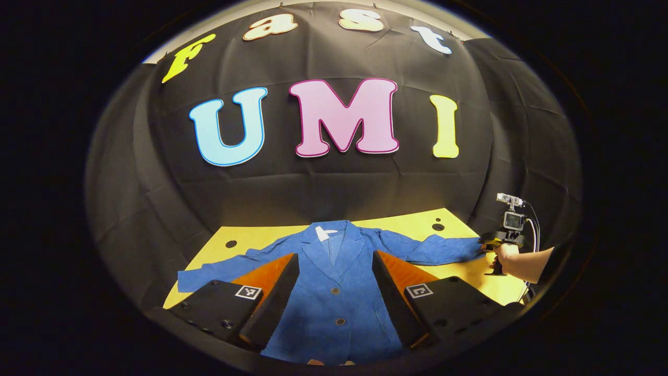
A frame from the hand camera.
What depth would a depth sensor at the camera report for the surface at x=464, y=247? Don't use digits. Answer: forty-two centimetres
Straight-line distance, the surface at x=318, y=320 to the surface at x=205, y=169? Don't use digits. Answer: seventy centimetres
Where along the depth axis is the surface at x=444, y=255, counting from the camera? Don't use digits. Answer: forty-three centimetres
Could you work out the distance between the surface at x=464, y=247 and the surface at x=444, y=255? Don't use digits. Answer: nine centimetres
